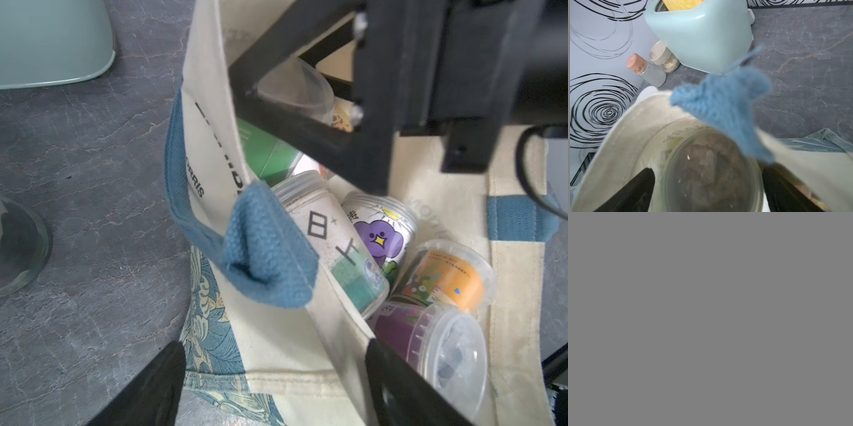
Determine whether the point at (x=516, y=209) is positioned farther from the camera than the point at (x=167, y=32). Write 1 for yes and 0 for no. 0
Determine whether the orange-labelled jar seen at (x=447, y=279) is positioned farther from the camera than the point at (x=239, y=156). Write 1 for yes and 0 for no. 1
Determine whether the point at (x=28, y=77) is positioned farther from the camera than the point at (x=466, y=113). Write 1 for yes and 0 for no. 1
Quick check: how far is the orange-labelled jar seen at (x=447, y=279) from the purple cartoon-sticker jar seen at (x=381, y=236)? 5.9 cm.
Checking: how far is the purple cartoon-sticker jar seen at (x=381, y=236) from my camera right now? 22.4 cm.
